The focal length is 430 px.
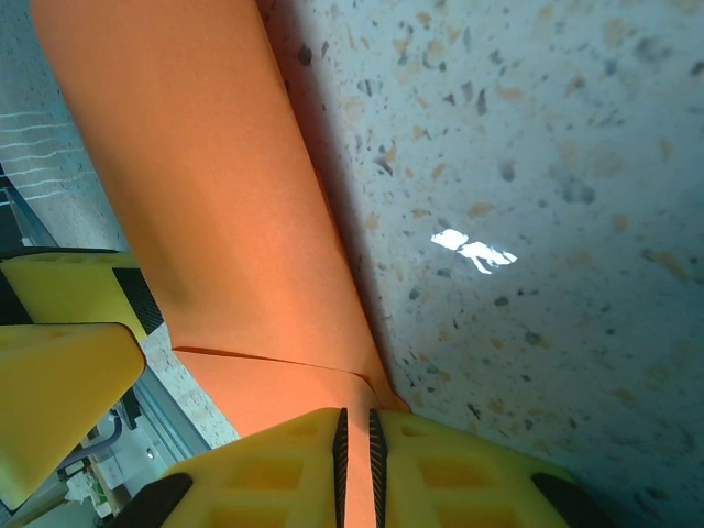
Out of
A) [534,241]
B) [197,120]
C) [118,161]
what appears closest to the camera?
[534,241]

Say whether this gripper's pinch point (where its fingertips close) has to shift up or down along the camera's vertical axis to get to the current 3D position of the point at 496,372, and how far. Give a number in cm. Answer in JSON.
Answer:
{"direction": "up", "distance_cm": 1.9}

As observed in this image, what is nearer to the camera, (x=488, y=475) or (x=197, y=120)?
(x=488, y=475)

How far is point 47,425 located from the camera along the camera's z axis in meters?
0.096

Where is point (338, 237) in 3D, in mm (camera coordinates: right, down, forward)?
(-3, -6, 81)

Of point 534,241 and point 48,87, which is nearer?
point 534,241

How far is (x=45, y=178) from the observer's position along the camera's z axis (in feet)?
1.019

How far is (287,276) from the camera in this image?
94mm

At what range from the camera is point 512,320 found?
61mm

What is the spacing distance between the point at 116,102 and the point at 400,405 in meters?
0.105

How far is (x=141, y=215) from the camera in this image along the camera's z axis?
0.130m

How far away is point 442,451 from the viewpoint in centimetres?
6.9

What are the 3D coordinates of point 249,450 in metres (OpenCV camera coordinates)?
(-0.017, 0.030, 0.070)

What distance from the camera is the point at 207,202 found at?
0.338ft

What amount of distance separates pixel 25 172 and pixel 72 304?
0.972ft

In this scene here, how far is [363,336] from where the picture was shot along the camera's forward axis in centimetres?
8.5

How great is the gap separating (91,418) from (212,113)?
78 millimetres

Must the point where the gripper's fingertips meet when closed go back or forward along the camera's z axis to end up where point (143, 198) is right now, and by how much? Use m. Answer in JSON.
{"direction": "forward", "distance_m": 0.032}

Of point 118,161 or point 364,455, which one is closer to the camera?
point 364,455

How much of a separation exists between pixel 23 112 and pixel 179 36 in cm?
27.8

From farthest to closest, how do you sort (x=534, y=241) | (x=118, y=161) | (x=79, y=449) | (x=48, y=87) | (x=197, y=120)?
1. (x=79, y=449)
2. (x=48, y=87)
3. (x=118, y=161)
4. (x=197, y=120)
5. (x=534, y=241)

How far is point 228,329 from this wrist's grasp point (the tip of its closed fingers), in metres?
0.052

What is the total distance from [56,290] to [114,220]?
0.057m

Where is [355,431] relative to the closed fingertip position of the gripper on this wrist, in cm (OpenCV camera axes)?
(-0.1, 0.4, 0.7)

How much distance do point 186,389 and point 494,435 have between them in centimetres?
18.1

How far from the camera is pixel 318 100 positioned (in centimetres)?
7.5

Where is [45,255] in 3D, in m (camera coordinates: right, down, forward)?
(-0.119, -0.005, 0.165)
